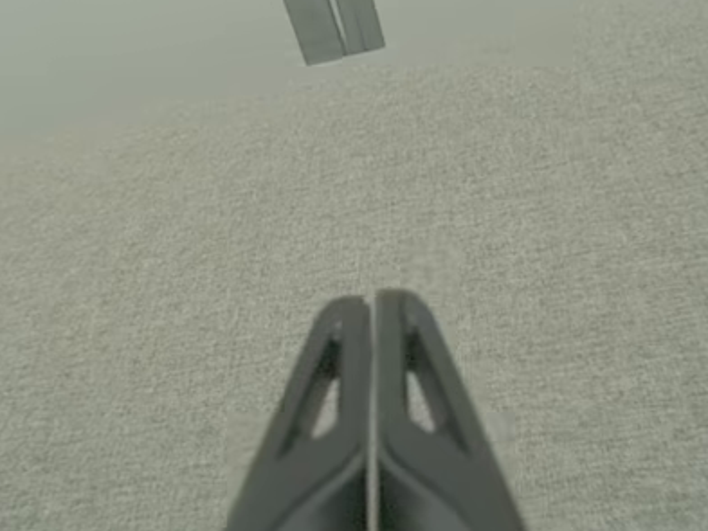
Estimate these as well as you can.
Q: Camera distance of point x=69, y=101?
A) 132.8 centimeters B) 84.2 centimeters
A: B) 84.2 centimeters
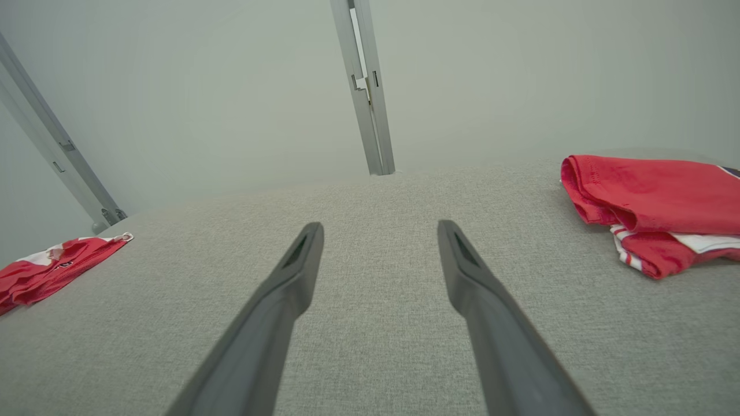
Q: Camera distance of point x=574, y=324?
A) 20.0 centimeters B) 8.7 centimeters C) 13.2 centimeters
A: A) 20.0 centimeters
